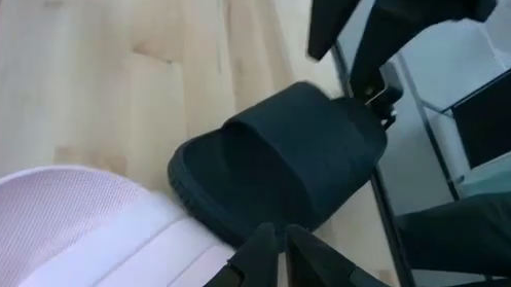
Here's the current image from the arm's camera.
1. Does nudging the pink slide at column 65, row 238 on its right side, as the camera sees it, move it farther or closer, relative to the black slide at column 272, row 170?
farther
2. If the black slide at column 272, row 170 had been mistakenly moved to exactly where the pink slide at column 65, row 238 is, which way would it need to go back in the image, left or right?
right
